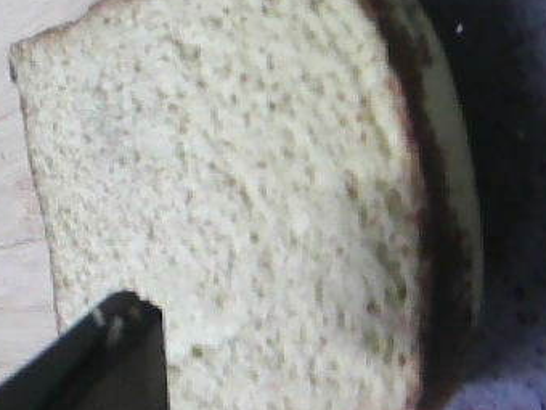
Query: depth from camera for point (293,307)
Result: It's about 16.2 cm away.
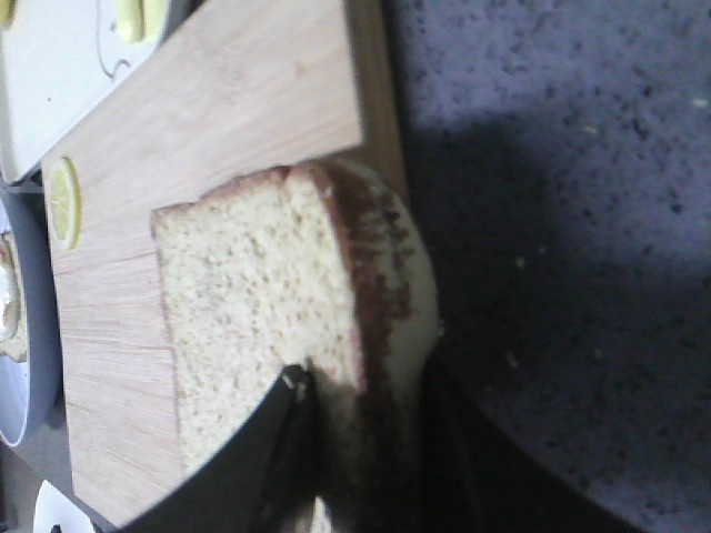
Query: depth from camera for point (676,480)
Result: It's about 11.3 cm away.
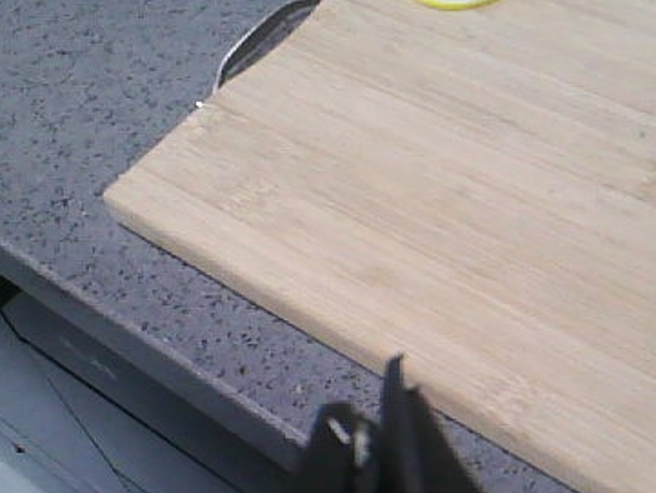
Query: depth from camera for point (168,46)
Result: It's about 44.7 cm away.
